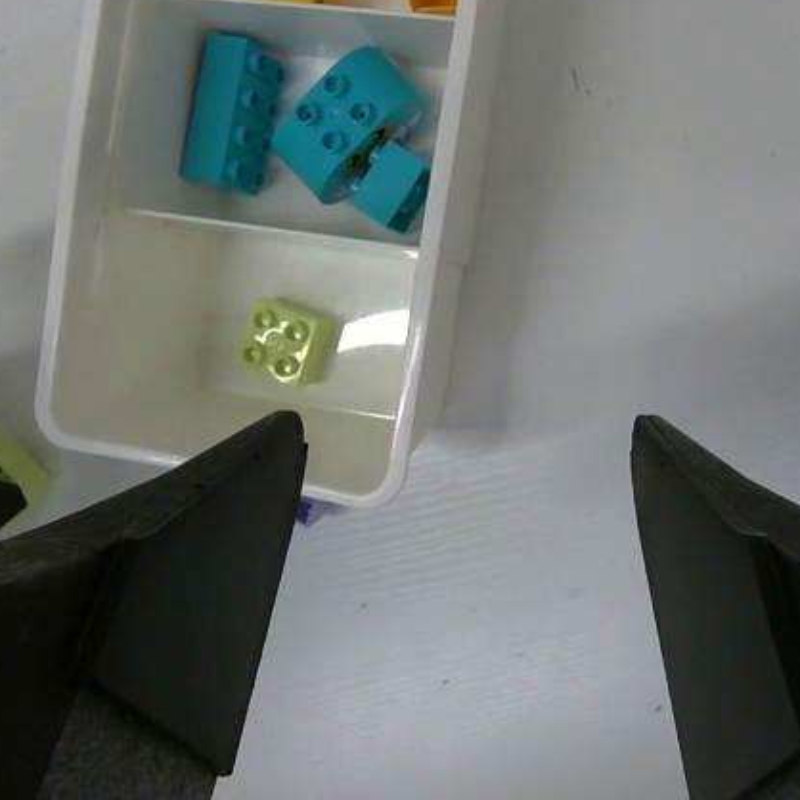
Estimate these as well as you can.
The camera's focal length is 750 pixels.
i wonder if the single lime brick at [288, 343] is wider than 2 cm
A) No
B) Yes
B
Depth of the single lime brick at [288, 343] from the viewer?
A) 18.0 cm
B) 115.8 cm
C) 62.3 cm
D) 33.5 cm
D
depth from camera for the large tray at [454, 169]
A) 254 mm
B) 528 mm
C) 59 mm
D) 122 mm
A
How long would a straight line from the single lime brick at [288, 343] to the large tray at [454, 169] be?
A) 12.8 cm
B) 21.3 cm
A
